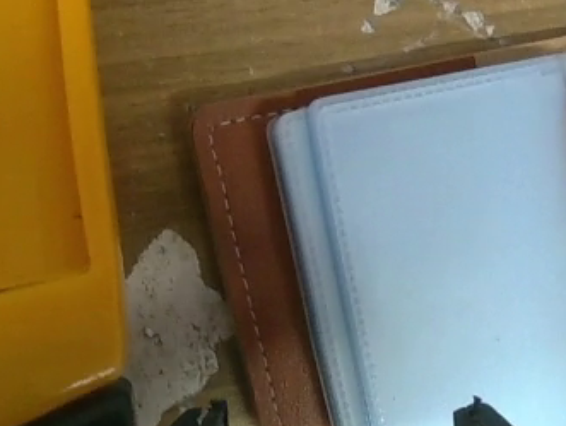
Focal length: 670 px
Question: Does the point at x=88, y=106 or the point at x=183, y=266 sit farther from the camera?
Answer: point at x=183, y=266

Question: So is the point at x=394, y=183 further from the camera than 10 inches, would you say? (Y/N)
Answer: N.

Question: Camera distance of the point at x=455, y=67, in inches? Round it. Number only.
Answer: 5

